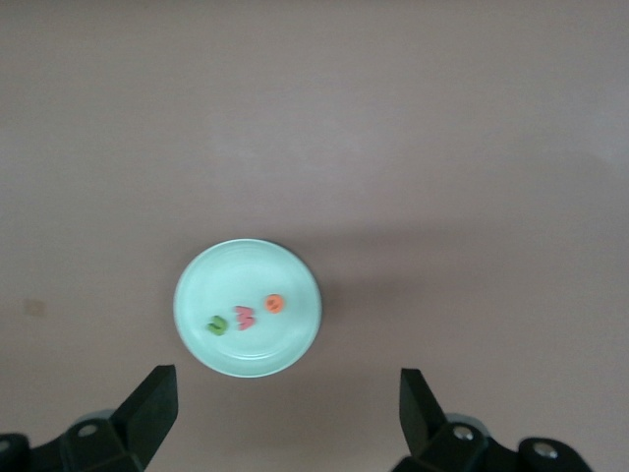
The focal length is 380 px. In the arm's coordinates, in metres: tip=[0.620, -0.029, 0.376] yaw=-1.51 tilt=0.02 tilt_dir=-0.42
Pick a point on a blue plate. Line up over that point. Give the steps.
Blue plate: at (248, 299)
Spot straight below the gripper: (305, 252)
Gap right in the picture ≈ -0.082 m
Gap up in the picture ≈ -0.067 m
Picture right, in the arm's axes = (cos(yaw), sin(yaw)) = (cos(-1.51), sin(-1.51)) = (0.061, -0.998)
Picture up, in the arm's axes = (-sin(yaw), cos(yaw)) = (0.998, 0.061)
Move = gap right × picture right + gap up × picture up = -0.082 × (0.061, -0.998) + (-0.067) × (0.998, 0.061) = (-0.072, 0.078) m
Target = tip + move = (0.620, -0.029) + (-0.072, 0.078) = (0.548, 0.049) m
Length of the move = √((-0.072)² + 0.078²) = 0.106 m
Already lined up (within 0.02 m)? 0.106 ≥ 0.02, so no
